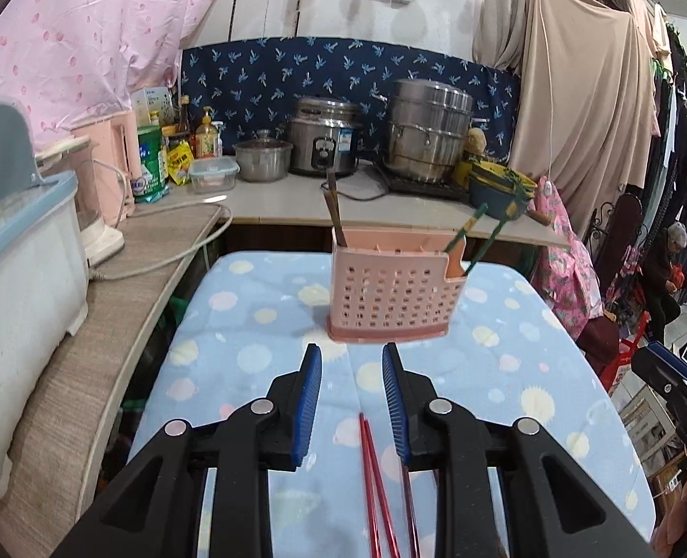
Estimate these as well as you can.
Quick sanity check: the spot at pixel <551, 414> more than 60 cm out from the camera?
Nope.
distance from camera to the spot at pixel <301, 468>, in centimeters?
Approx. 25.1 cm.
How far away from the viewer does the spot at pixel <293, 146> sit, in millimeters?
Approx. 854 mm.
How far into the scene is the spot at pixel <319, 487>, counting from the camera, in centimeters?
Approx. 23.5 cm.
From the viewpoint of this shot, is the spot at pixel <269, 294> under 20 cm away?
Nope.
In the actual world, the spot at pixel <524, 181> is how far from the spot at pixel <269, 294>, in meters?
Approx. 0.831 m.
